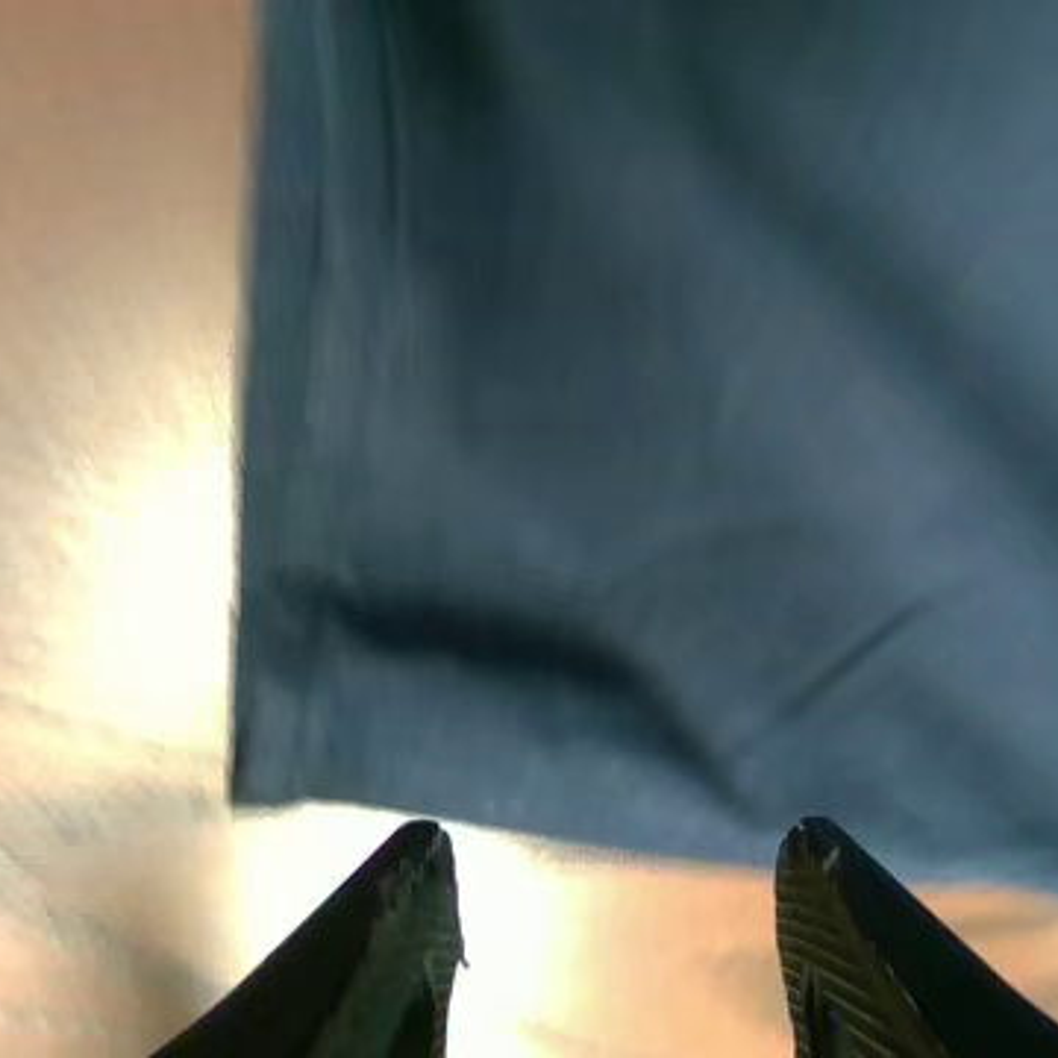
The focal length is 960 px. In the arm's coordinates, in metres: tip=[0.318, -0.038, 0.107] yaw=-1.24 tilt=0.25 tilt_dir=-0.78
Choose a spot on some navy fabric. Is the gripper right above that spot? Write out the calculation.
Navy fabric: pixel (900, 380)
Spot straight below the gripper: (493, 504)
Gap right in the image: about 0.091 m
Gap up in the image: about 0.024 m
Image right, in the arm's axes = (cos(yaw), sin(yaw)) = (cos(-1.24), sin(-1.24)) = (0.325, -0.946)
Image up, in the arm's axes = (-sin(yaw), cos(yaw)) = (0.946, 0.325)
Move = gap right * image right + gap up * image up = 0.091 * (0.325, -0.946) + 0.024 * (0.946, 0.325) = (0.052, -0.078) m
Goal = tip + move = (0.318, -0.038) + (0.052, -0.078) = (0.370, -0.116) m
Length of the move = sqrt(0.052^2 + (-0.078)^2) = 0.094 m
Lined up (within 0.02 m)? 0.094 >= 0.02, so no
